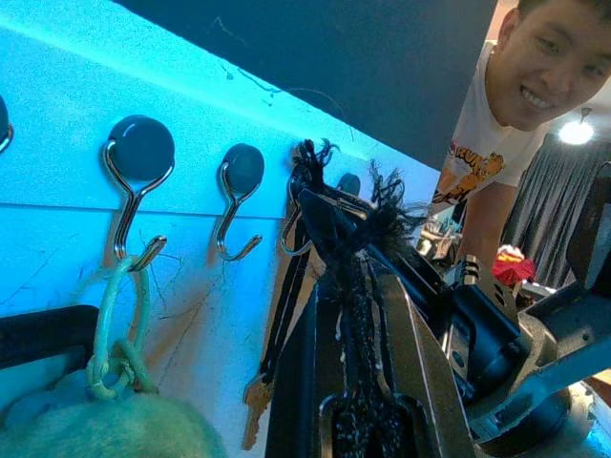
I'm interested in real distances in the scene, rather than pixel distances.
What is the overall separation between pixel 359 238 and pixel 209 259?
0.067 m

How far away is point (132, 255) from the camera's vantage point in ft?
0.348

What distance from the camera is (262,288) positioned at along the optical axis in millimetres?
177

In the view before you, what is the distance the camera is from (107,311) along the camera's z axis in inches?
3.77

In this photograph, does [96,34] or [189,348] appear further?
[189,348]

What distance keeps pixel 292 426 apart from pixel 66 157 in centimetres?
8.2

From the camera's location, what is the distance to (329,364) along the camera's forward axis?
72 millimetres

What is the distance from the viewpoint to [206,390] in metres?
0.168

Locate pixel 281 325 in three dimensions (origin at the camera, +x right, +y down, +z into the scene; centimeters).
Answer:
(-1.4, 4.8, 19.2)

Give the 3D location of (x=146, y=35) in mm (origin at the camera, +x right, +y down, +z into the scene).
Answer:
(-43, -51, 102)

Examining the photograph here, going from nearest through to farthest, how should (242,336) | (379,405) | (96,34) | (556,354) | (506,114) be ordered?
(379,405) < (96,34) < (556,354) < (242,336) < (506,114)

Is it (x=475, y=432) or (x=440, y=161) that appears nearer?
(x=475, y=432)

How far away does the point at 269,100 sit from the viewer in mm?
146

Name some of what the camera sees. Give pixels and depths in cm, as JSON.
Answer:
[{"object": "key", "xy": [256, 420], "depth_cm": 20.5}]

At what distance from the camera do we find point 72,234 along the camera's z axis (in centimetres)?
10.1

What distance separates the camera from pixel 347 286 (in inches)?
3.44
